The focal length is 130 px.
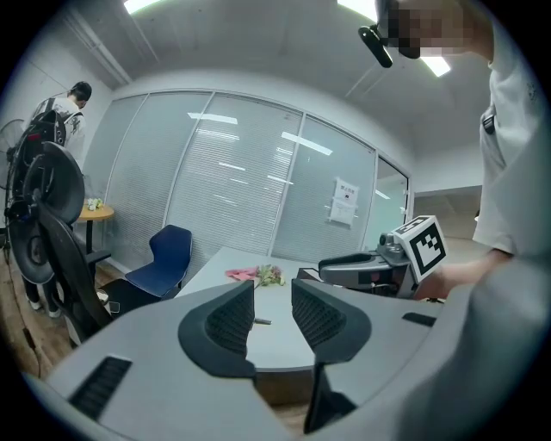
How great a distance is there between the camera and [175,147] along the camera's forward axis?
1067mm

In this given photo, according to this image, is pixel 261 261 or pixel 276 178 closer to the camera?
pixel 261 261

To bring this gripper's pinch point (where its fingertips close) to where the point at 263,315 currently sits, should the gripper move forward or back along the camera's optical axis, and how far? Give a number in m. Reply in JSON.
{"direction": "forward", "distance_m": 0.318}

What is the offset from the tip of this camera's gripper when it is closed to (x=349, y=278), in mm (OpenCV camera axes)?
(97, 32, 50)

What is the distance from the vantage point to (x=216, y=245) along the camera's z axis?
3.824 ft

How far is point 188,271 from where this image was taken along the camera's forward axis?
1.120 m

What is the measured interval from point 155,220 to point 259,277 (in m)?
1.237

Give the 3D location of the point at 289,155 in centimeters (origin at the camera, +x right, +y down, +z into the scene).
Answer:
(15.0, -65.2, 125.8)

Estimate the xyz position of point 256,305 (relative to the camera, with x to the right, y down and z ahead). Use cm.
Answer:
(-7.9, 36.1, 48.1)

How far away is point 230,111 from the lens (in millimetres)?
1148

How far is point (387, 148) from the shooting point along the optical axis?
4.948 feet

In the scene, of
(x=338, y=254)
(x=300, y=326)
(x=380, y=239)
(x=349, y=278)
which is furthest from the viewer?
(x=338, y=254)

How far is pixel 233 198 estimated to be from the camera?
1.183 meters

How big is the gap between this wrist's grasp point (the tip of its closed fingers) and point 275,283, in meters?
0.685

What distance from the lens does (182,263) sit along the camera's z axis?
969mm

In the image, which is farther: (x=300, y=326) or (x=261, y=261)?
(x=261, y=261)

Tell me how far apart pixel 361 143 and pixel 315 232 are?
4.519 feet

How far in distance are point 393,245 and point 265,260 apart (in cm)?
101.6

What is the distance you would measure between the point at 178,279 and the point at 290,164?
150.1 cm

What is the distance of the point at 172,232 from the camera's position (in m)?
1.034

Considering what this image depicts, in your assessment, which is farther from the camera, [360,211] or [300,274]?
[360,211]

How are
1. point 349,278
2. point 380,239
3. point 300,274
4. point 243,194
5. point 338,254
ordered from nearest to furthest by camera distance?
point 349,278, point 380,239, point 300,274, point 243,194, point 338,254

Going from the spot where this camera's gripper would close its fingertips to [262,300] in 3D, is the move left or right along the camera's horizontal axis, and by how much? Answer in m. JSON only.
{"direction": "left", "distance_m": 0.066}

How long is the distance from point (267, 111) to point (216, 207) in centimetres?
118.5

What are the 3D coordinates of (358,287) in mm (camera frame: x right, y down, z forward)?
(117, 96, 152)

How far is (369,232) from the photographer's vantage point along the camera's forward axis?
1460 millimetres

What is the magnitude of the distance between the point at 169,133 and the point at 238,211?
1213 mm
